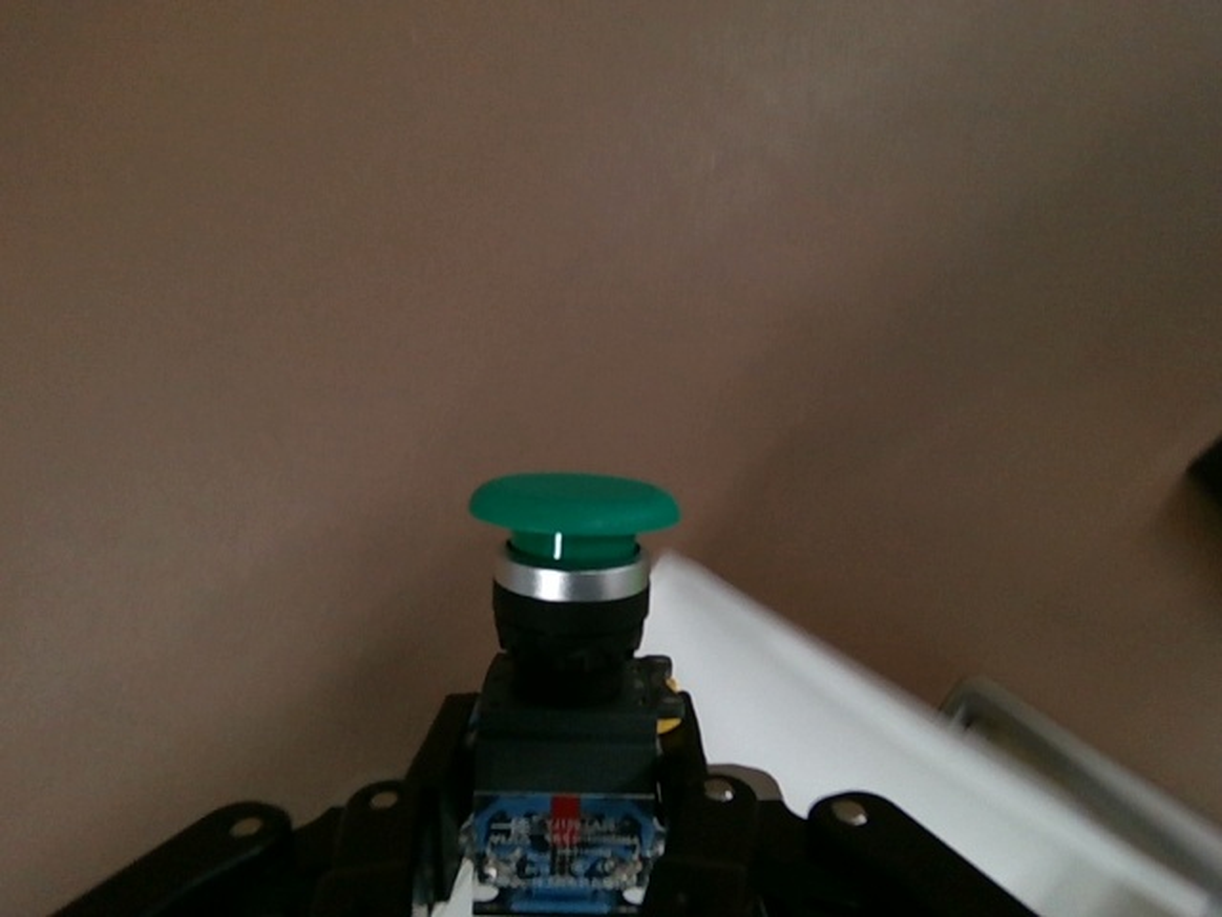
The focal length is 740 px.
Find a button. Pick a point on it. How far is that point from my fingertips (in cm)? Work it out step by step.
Where the fingertips would meet: pixel (566, 730), depth ≈ 16.4 cm
Button: pixel (573, 505), depth ≈ 12.2 cm
Ahead = object depth - fingertip depth = 12.2 - 16.4 = -4.2 cm
Right of the fingertips ≈ 0.4 cm
Down from the fingertips ≈ -5.3 cm
Distance = √(ahead² + right² + down²) = √((-4.2)² + 0.4² + (-5.3)²) = 6.8 cm
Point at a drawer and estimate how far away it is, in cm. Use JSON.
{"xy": [821, 711], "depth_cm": 34.2}
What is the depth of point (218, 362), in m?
0.308
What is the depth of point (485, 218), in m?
0.306
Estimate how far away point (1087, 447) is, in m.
0.333
